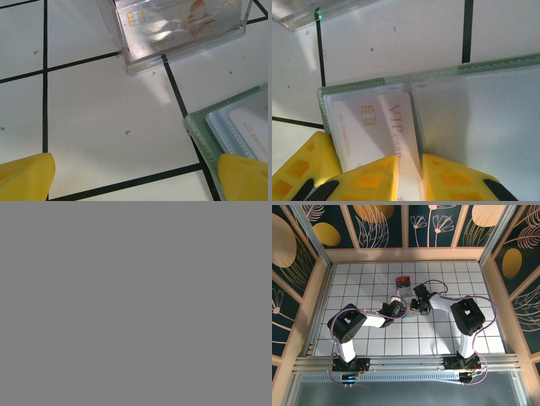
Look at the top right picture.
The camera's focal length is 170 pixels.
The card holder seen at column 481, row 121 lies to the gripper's right.
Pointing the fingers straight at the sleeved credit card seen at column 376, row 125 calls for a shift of 2.0 cm left and 1.3 cm up.
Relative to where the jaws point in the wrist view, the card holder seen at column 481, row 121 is 2.9 cm up.
